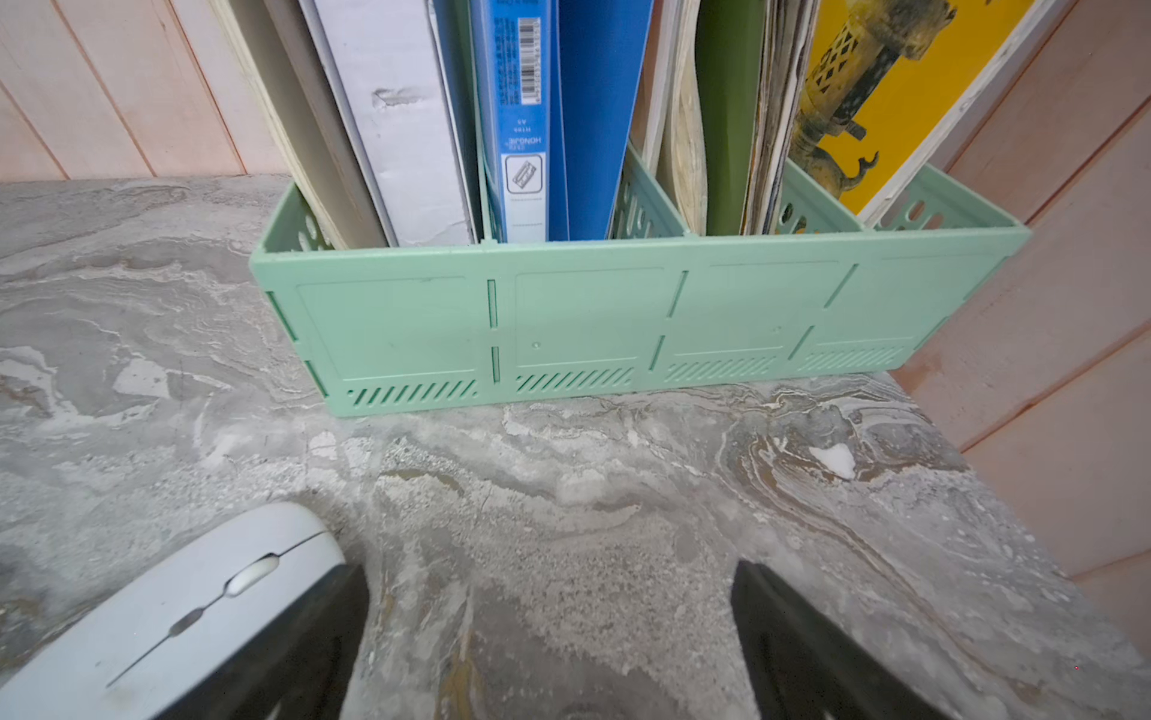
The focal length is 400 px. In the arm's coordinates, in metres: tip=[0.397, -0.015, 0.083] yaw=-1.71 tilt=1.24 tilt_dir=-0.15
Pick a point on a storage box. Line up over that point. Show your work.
Storage box: pixel (417, 328)
Spot straight below the gripper: (547, 654)
Offset right in the picture: about -0.058 m
Offset up in the picture: about 0.095 m
Picture right, in the arm's axes = (cos(yaw), sin(yaw)) = (cos(-1.71), sin(-1.71)) = (-0.139, -0.990)
Picture up, in the arm's axes = (-sin(yaw), cos(yaw)) = (0.990, -0.139)
Move = offset right * picture right + offset up * picture up = -0.058 * (-0.139, -0.990) + 0.095 * (0.990, -0.139) = (0.102, 0.044) m
New position = tip + move = (0.397, -0.015) + (0.102, 0.044) = (0.499, 0.029) m
Distance to move = sqrt(0.102^2 + 0.044^2) = 0.111 m
Already lined up (within 0.02 m)? 0.111 >= 0.02, so no
